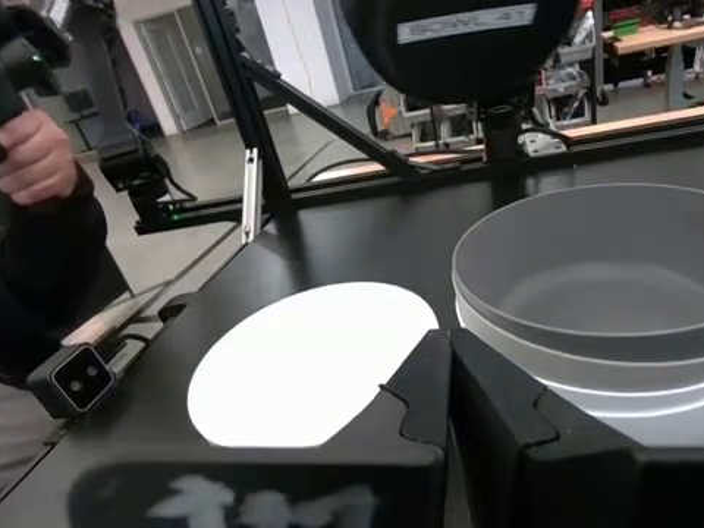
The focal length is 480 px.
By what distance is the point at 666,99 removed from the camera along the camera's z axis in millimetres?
2155

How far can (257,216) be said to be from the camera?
709 mm

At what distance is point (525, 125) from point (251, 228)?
42.8 centimetres

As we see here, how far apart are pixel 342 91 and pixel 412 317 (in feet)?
16.73

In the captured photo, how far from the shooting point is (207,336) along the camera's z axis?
18.88 inches

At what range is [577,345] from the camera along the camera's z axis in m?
0.19

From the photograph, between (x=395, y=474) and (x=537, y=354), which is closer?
(x=395, y=474)

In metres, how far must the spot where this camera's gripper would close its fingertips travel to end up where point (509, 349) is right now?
0.12

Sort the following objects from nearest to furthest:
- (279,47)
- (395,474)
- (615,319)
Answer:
(395,474), (615,319), (279,47)

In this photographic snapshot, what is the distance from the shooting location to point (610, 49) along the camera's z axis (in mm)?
2000

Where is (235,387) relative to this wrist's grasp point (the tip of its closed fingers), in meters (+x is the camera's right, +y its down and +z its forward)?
(-0.092, 0.056, 0.189)

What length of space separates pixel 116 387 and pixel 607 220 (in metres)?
0.43

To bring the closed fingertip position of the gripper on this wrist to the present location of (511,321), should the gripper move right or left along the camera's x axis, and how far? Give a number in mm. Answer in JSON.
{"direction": "right", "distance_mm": 50}

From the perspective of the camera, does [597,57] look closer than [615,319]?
No

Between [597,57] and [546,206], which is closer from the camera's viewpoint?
[546,206]

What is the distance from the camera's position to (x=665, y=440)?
19.7 centimetres

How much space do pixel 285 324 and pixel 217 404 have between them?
86mm

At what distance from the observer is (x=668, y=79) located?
209.6 cm

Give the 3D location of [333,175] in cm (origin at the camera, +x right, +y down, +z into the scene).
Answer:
(-3.0, -15.5, 84.1)

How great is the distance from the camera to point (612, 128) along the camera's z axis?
0.66 meters

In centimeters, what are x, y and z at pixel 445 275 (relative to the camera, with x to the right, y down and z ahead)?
(9.1, 1.1, 45.6)

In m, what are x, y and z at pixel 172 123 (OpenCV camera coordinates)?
(-1.809, -1.424, 5.028)

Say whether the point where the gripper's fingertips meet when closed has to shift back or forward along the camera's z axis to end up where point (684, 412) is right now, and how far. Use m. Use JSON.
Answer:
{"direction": "forward", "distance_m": 0.081}

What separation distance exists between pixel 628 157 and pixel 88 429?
0.66 m

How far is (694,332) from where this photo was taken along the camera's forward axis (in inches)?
6.72

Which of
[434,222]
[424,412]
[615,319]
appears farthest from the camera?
[434,222]

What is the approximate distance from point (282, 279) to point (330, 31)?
4.94m
